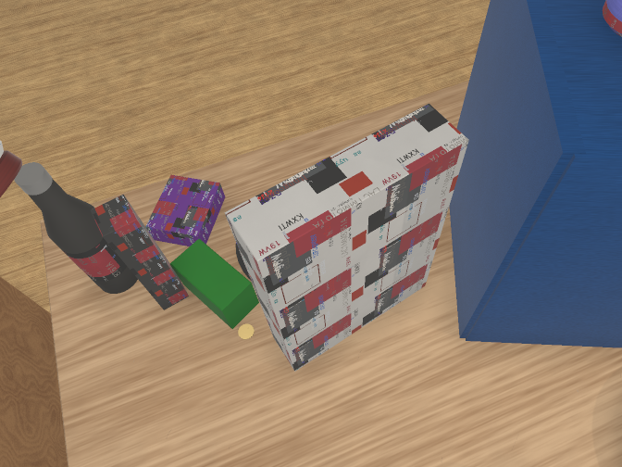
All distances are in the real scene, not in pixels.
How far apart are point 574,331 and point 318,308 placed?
1.030 feet

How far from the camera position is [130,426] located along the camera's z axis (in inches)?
23.85

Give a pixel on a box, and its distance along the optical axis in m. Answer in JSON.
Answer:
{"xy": [350, 233], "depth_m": 0.425}

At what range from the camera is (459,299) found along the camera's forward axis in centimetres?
64.0

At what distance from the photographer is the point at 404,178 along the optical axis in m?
0.407

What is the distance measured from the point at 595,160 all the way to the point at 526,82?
0.368 ft

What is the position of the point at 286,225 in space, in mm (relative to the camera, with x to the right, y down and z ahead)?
(-19, -6, 388)

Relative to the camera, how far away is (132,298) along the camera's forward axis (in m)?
0.695

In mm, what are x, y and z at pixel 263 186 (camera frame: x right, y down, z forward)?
(-75, -74, 781)

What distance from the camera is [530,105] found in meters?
0.388

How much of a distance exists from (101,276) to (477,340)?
0.494 m

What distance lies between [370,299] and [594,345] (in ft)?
0.966

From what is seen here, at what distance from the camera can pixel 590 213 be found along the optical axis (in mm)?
371

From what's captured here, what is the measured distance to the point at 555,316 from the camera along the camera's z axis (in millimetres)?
541

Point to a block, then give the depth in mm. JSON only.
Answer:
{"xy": [216, 283], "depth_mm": 624}

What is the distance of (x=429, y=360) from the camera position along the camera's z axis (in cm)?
62.0
